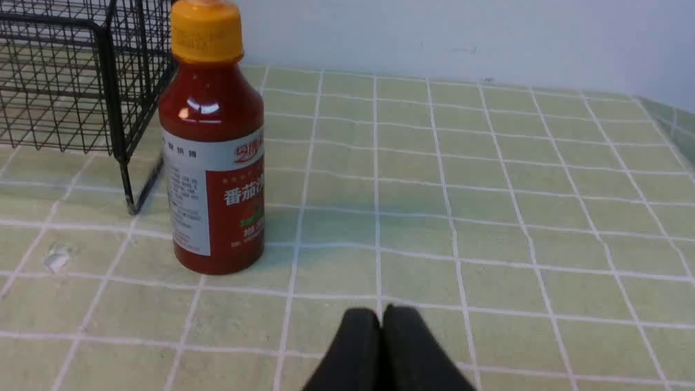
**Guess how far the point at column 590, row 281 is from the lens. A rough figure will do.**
That's 15 in.

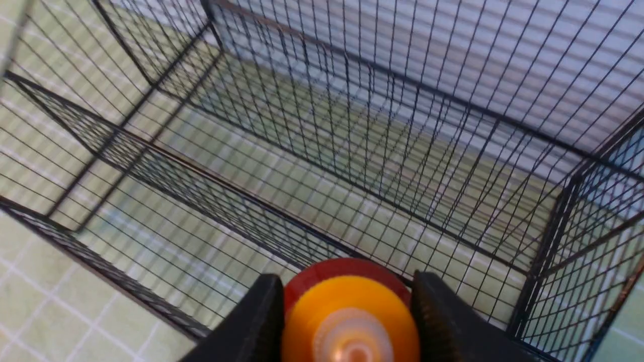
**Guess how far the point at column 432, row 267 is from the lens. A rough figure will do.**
That's 15 in.

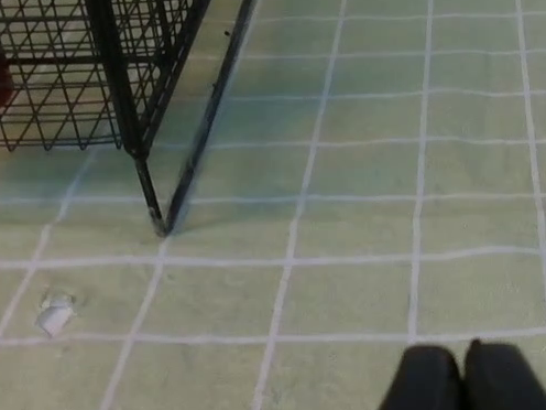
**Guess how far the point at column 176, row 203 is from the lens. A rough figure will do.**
That's 17 in.

